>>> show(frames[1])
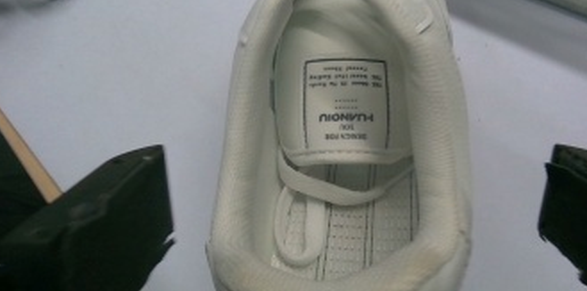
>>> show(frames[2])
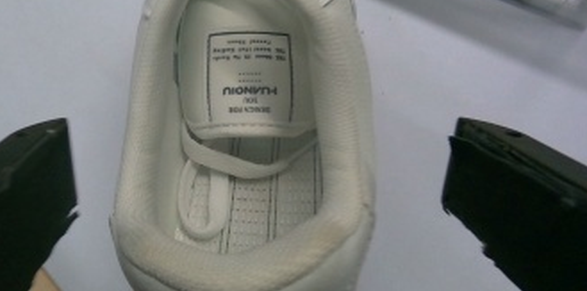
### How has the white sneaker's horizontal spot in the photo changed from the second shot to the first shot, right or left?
Right

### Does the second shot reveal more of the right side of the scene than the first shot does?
Yes

